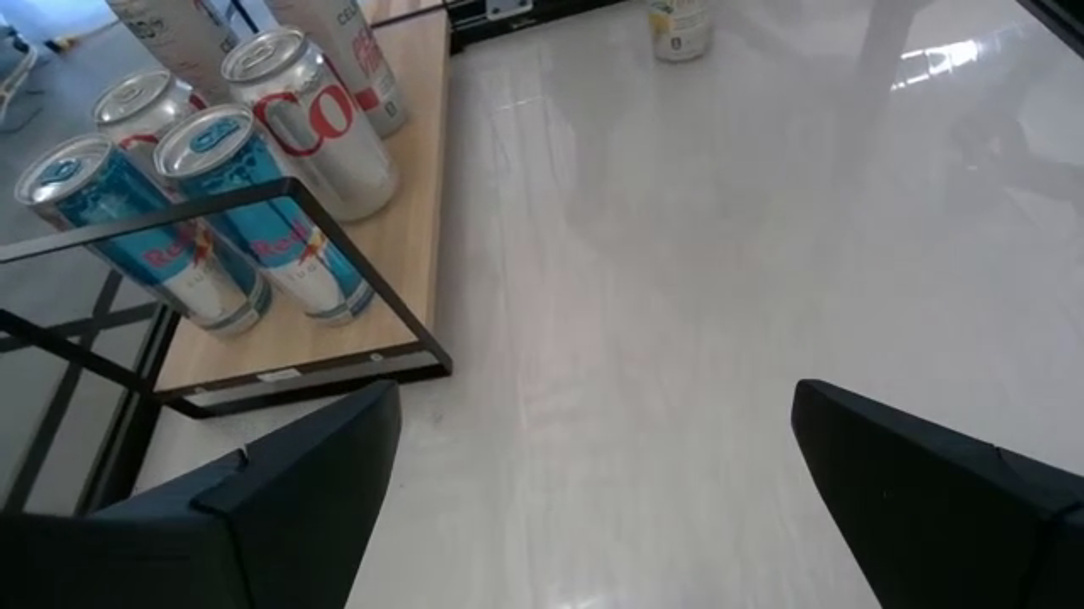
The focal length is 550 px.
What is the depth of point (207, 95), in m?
0.405
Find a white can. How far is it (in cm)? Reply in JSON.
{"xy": [686, 41], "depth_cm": 49.2}
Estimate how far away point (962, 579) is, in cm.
6.9
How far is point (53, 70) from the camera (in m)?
2.888
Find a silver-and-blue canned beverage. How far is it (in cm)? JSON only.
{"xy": [85, 188], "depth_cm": 27.7}
